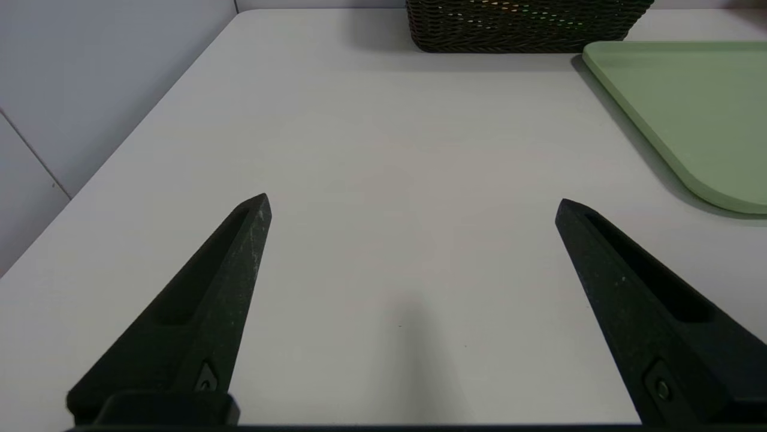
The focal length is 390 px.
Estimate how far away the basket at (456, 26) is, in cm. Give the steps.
True size ~ 23.7 cm
Edges: (410, 26), (631, 26)
Apparent size = 631 - 410 = 221 px
Distance from the camera = focal length * true size / apparent size = 390 * 23.7 / 221 = 41.8 cm
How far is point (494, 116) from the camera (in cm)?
33.7
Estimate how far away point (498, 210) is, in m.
0.254
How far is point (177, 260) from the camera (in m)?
0.227
